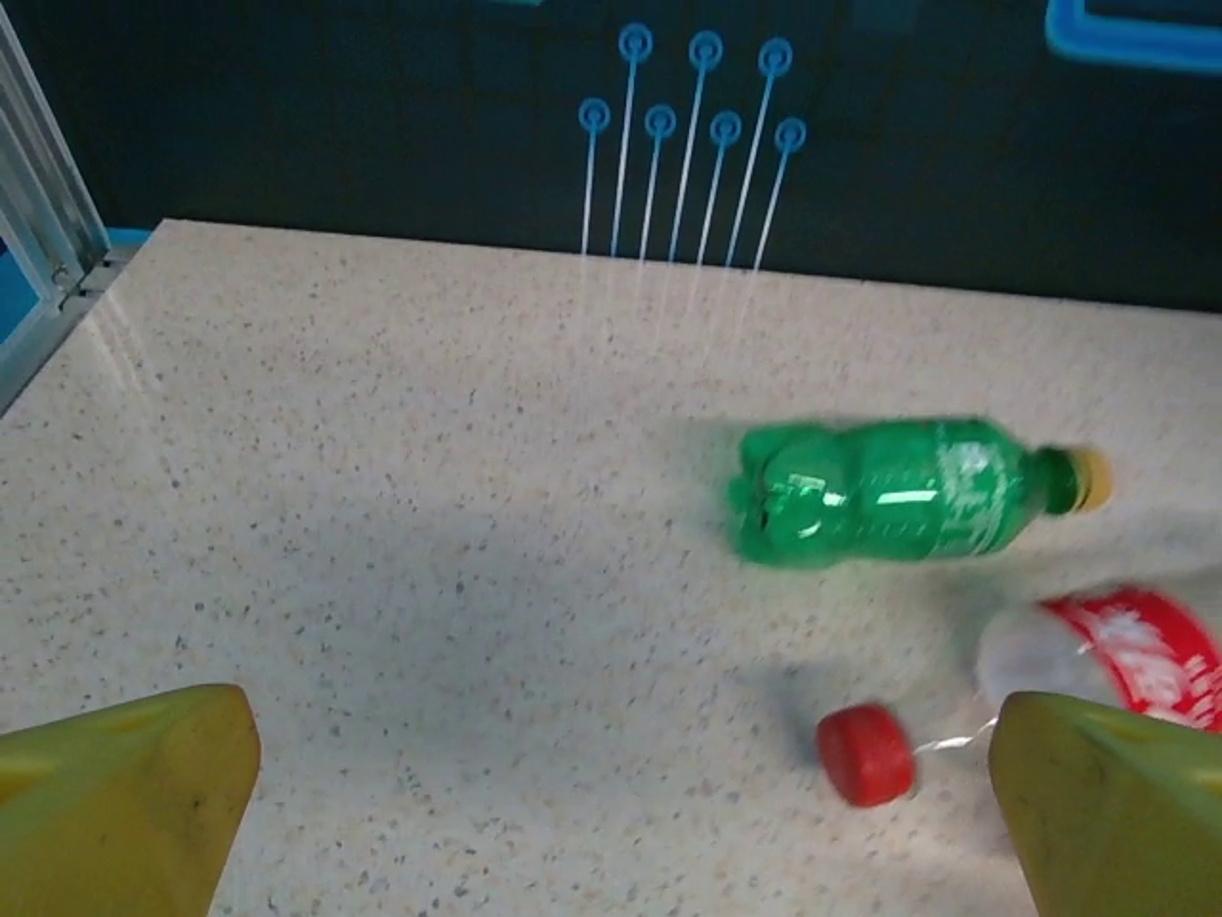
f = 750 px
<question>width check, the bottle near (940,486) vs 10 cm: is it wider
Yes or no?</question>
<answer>no</answer>
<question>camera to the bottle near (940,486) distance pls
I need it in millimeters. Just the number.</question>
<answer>286</answer>
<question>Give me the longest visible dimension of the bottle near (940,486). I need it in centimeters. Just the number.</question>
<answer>16</answer>
